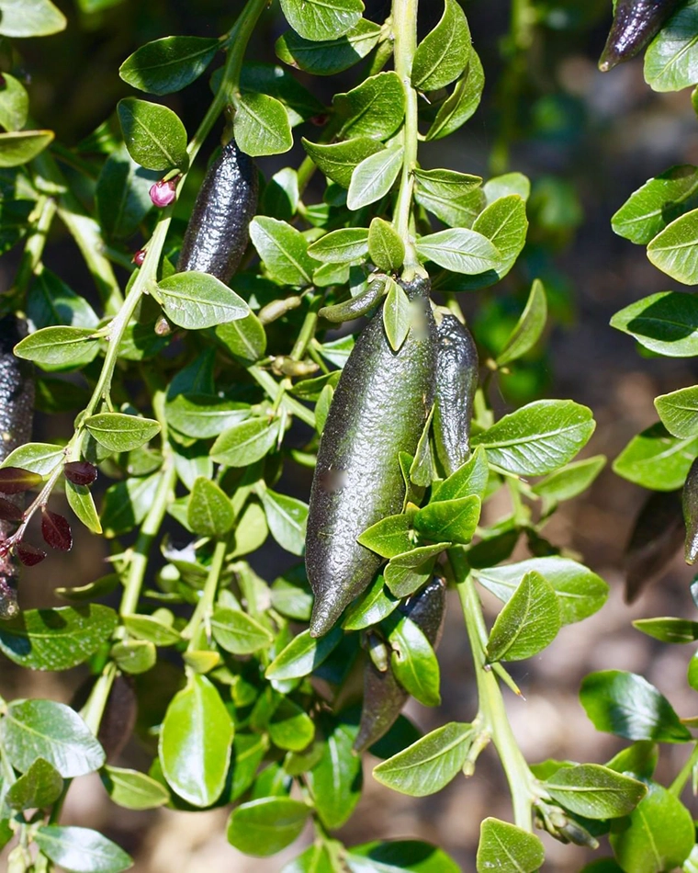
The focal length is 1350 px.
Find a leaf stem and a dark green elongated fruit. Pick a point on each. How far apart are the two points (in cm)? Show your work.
Leaf stem: at (492, 699), depth ≈ 28.7 cm
Dark green elongated fruit: at (366, 454), depth ≈ 26.3 cm
Difference across the image ≈ 5.9 cm
Depth difference = 28.7 - 26.3 = 2.4 cm
Total distance = √(difference across the image² + depth difference²) = √(5.9² + 2.4²) = 6.4 cm
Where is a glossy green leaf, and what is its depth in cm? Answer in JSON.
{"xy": [561, 579], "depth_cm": 30.3}
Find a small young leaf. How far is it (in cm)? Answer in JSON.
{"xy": [197, 742], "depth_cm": 31.5}
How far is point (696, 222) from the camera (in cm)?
27.0
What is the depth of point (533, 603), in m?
0.274
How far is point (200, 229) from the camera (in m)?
0.283
